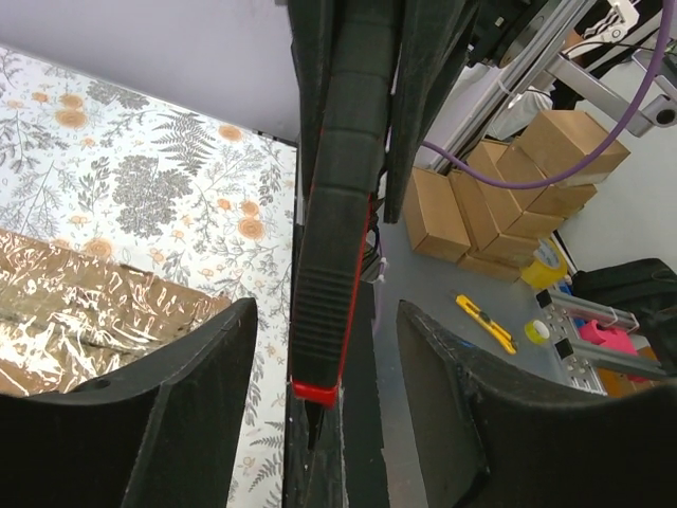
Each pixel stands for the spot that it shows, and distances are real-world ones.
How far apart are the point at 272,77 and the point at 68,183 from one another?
37.5 cm

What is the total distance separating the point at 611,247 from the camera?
222.6 cm

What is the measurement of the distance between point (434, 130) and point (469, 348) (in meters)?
0.786

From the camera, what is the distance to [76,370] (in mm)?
207

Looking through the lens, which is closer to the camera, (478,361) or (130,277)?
(478,361)

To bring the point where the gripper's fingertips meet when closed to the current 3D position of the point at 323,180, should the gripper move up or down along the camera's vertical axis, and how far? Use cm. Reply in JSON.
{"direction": "up", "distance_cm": 3.9}

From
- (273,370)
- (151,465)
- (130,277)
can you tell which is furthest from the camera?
(273,370)

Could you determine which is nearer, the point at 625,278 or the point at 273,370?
the point at 273,370

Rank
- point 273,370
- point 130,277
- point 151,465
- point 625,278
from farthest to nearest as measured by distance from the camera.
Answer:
point 625,278, point 273,370, point 130,277, point 151,465

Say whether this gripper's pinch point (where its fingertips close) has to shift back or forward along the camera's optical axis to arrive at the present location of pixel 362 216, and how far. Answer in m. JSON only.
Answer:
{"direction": "back", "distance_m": 0.037}

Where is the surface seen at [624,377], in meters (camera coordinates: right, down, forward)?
(0.567, 0.230, 0.789)

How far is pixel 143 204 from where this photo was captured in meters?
0.555

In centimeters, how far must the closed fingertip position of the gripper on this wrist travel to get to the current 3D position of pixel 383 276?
52.1

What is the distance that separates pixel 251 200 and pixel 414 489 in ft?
1.478

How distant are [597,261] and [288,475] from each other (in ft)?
7.934

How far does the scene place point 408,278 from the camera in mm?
687

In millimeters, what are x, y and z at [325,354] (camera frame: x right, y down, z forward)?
(-1, 26, 112)

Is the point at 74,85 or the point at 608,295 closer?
the point at 74,85

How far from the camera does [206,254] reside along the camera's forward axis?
549mm

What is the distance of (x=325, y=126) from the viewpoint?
11.5cm

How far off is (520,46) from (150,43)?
56.2 cm

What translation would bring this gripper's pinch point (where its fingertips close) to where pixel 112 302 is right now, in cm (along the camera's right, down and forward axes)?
(-12.5, 0.8, 9.0)

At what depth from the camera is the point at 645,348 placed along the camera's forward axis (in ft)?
2.846

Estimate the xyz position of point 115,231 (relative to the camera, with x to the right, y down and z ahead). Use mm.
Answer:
(-267, -33, 513)

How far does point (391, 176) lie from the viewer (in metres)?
0.126

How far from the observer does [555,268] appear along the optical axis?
0.818m

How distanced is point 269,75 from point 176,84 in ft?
0.538
